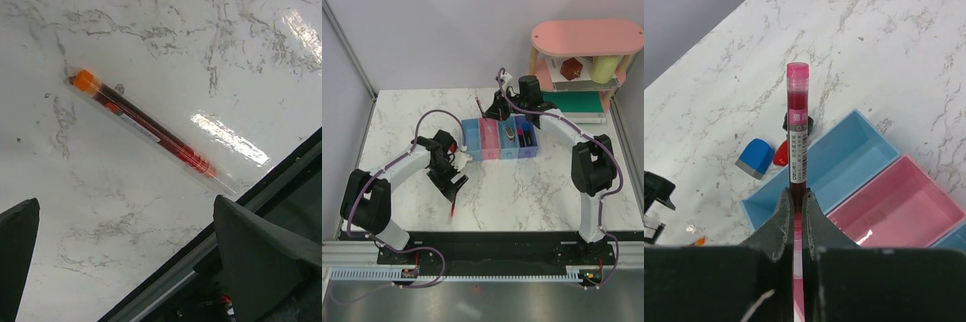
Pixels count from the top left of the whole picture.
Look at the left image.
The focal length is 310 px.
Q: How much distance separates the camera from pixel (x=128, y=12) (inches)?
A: Roughly 5.5 in.
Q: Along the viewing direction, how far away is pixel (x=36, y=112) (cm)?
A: The camera is 15.4 cm from pixel (x=36, y=112).
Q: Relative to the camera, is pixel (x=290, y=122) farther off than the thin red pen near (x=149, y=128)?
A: yep
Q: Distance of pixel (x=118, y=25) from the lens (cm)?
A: It's roughly 14.1 cm from the lens.
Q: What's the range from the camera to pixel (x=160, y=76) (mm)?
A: 164 mm.
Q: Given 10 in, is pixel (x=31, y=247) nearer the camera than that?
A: yep
